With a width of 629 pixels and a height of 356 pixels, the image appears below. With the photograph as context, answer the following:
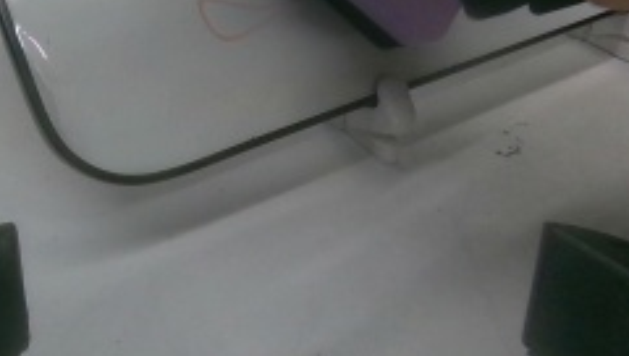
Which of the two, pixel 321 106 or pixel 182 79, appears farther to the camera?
pixel 321 106

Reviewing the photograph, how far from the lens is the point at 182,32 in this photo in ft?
0.592

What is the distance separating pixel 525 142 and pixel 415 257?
0.297 feet

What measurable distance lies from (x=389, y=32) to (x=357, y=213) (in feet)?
0.215

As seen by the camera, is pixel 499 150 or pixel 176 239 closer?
pixel 176 239

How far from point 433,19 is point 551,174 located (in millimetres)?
87

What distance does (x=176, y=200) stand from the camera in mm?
205

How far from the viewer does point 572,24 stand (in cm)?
29.1

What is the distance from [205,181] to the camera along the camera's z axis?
21.4 cm

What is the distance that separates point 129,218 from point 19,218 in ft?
0.127

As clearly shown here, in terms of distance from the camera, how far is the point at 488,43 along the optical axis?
0.258 m

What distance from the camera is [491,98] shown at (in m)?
0.284

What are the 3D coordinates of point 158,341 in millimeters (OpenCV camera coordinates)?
(-46, 49, 162)

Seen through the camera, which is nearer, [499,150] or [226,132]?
[226,132]

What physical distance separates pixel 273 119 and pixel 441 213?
7.3 cm

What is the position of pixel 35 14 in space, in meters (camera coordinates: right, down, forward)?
(-0.080, -0.048, 0.156)

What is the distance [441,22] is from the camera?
0.687 feet

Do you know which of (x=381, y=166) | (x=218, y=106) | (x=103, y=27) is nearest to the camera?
(x=103, y=27)

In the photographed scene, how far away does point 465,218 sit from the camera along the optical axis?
22.1 centimetres

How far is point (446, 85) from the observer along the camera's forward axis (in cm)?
28.7

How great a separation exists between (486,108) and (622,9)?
14.7cm

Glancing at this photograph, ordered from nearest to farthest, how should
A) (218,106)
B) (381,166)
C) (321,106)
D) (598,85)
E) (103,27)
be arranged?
(103,27) < (218,106) < (321,106) < (381,166) < (598,85)

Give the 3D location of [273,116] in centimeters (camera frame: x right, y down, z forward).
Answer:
(-1.5, -2.1, 19.8)
